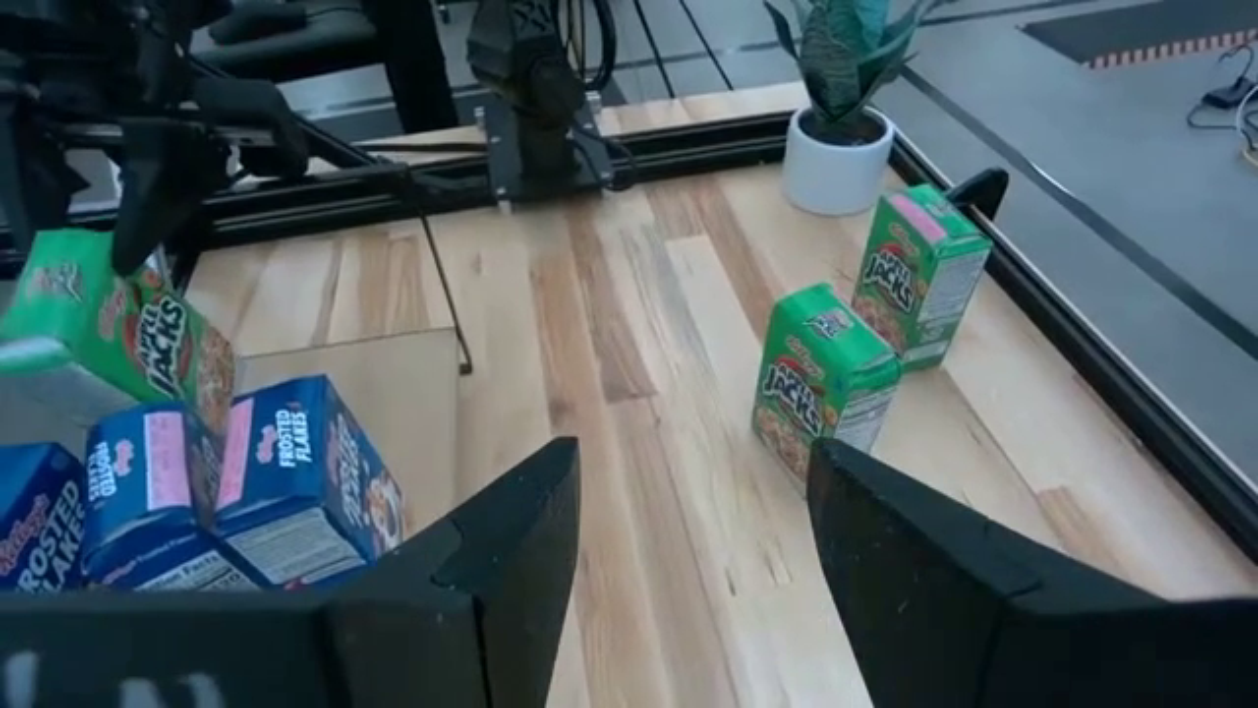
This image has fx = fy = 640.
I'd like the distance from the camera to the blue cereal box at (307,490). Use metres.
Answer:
0.248 metres
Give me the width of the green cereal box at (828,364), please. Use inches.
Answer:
3.5 inches
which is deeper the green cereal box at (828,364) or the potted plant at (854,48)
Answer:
the potted plant
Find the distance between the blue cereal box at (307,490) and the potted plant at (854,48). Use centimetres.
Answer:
53.7 centimetres
